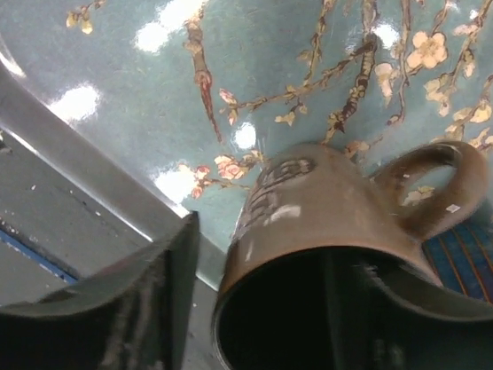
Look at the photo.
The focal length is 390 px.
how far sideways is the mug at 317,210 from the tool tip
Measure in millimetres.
That's 18 millimetres to the right.
